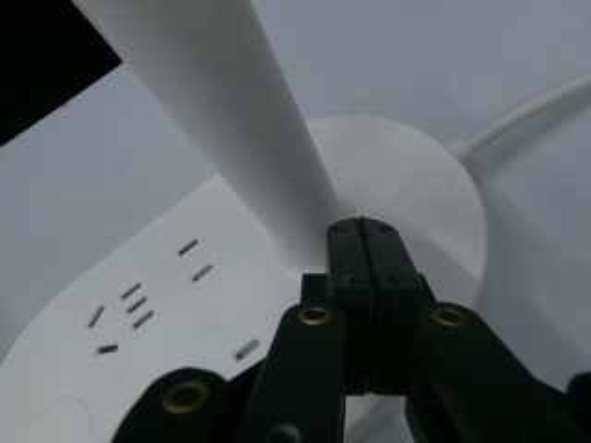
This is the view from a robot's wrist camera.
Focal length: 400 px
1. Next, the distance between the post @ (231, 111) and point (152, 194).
about 0.153 m
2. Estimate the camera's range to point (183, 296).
about 0.134 m
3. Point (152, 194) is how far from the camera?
about 0.209 m
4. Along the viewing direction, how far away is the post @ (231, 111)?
about 0.069 m
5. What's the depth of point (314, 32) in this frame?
about 0.234 m
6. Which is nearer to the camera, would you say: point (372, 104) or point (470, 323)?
point (470, 323)
